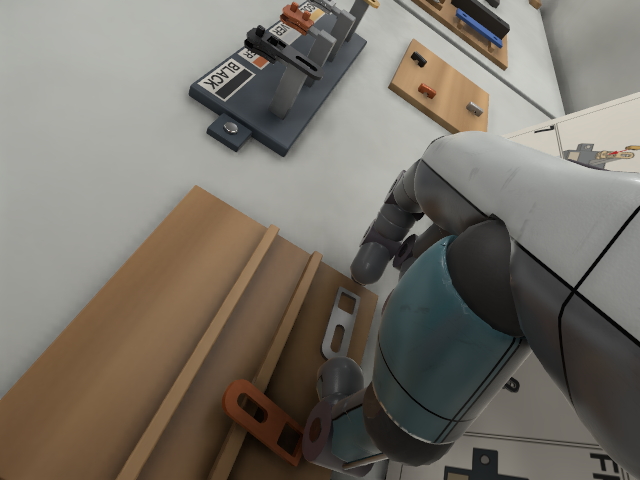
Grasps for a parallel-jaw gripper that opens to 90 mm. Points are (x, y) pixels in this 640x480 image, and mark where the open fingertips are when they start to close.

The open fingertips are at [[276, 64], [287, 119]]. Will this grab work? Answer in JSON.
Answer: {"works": true}

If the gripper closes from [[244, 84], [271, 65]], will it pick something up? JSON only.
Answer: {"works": true}

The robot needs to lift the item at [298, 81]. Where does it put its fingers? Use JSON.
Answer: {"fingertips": [[263, 96], [282, 72]]}

